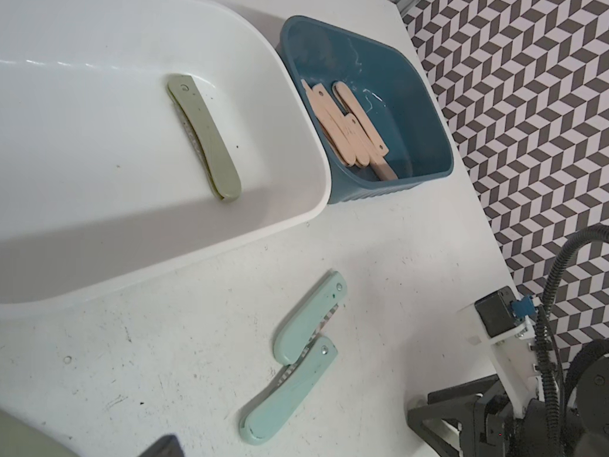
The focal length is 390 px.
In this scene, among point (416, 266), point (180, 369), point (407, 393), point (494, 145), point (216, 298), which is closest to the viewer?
point (180, 369)

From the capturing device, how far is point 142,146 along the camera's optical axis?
0.300 metres

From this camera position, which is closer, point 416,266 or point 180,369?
point 180,369

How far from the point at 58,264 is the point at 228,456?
146 mm

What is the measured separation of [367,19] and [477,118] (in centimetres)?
27.5

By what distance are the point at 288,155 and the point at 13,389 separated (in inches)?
8.76

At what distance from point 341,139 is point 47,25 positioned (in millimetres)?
270

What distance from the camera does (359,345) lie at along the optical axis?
36.4 cm

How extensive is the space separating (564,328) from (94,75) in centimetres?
77.0

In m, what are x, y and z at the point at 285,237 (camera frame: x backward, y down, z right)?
(-0.355, 0.009, -0.013)

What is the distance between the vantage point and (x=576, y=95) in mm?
590

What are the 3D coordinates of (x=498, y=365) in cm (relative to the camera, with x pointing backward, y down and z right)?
(-29.3, 10.1, 15.4)

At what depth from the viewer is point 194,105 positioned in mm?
333

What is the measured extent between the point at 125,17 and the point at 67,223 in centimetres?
13.2

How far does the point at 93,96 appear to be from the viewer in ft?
0.953

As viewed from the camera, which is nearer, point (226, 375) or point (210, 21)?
point (226, 375)

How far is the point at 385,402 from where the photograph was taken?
1.179ft

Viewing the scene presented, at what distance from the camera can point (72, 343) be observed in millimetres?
234

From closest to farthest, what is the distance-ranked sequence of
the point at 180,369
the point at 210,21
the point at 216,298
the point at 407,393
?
the point at 180,369 < the point at 216,298 < the point at 210,21 < the point at 407,393

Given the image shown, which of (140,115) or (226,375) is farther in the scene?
(140,115)

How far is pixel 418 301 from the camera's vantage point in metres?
0.448

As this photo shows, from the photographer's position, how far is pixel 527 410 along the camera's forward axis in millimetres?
285

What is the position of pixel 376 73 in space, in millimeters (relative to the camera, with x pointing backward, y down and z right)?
(-506, -190, 100)
